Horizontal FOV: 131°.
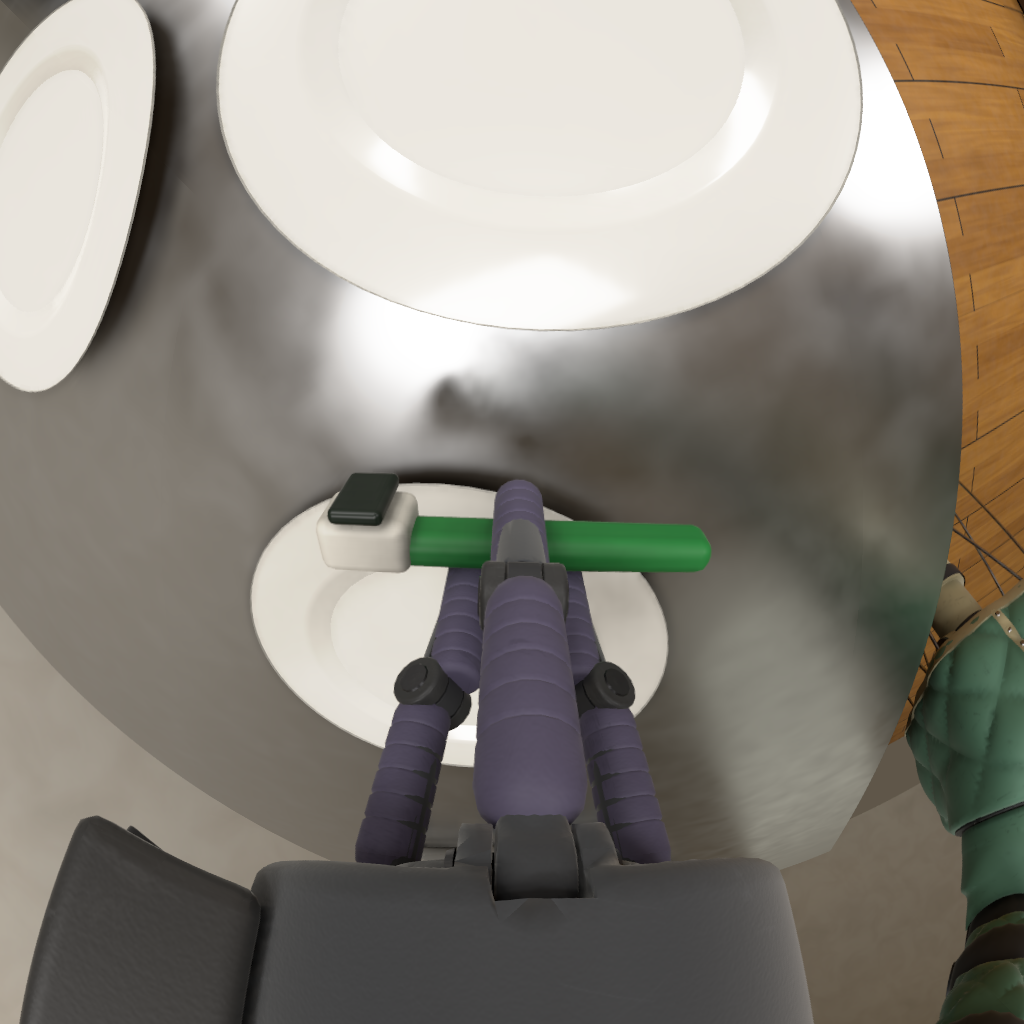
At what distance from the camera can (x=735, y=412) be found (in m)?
0.179

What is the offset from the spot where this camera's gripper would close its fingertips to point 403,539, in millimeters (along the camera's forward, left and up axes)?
(-10, 31, 9)

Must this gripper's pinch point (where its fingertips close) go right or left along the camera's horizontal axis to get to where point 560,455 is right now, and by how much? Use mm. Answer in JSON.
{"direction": "right", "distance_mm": 20}

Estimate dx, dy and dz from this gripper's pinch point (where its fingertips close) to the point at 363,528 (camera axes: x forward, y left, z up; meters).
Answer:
(-0.012, 0.042, 0.012)

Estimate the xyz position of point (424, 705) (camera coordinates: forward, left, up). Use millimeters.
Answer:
(95, 20, -45)

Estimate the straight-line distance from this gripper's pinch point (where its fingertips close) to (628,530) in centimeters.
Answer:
3.5

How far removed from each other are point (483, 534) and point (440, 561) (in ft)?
0.048

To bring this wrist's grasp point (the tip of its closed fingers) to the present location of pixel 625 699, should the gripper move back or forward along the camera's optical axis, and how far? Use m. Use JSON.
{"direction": "back", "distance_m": 0.032}

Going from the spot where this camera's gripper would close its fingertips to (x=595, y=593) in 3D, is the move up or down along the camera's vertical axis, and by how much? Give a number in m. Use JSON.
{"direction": "down", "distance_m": 0.025}

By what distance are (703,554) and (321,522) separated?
112 mm

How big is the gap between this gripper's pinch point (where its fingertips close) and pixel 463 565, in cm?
1.5

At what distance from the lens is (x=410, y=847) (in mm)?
69

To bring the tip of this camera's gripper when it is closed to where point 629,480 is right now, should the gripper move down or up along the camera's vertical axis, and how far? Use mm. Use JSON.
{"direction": "up", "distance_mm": 31}

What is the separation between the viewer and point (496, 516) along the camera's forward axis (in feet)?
0.380

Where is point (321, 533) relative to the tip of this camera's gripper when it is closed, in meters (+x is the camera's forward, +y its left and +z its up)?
(-0.012, 0.055, 0.010)

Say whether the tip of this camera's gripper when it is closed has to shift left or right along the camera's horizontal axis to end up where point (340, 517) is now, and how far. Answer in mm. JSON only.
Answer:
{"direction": "left", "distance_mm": 47}

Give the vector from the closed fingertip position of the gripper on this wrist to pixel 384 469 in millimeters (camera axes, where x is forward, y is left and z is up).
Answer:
(73, 61, 36)

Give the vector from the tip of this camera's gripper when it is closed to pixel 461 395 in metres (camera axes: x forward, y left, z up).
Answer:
(0.053, 0.022, 0.065)

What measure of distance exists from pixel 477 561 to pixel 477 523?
1.2cm

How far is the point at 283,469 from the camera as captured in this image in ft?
0.671
